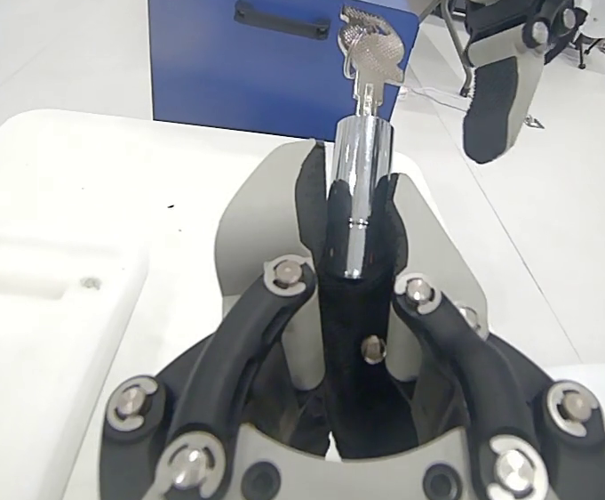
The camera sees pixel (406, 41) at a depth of 602mm.
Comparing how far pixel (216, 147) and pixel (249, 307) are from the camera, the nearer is pixel (249, 307).
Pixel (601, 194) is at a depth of 1868mm.
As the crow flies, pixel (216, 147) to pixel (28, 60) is 1802mm.
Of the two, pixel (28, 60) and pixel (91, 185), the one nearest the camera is pixel (91, 185).
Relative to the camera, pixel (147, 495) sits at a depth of 64mm.
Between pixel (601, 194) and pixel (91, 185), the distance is 2168mm.
